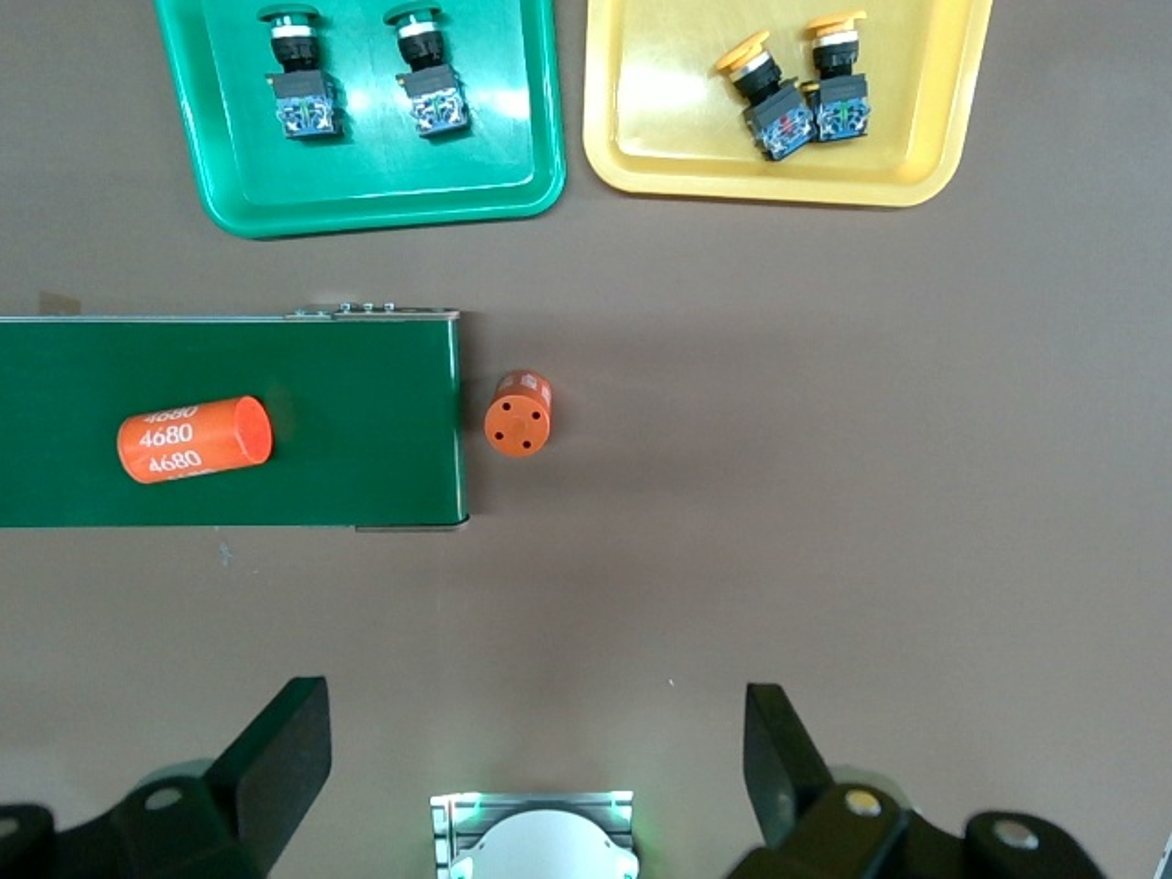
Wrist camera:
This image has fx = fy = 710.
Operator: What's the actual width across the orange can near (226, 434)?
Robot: 0.045 m.
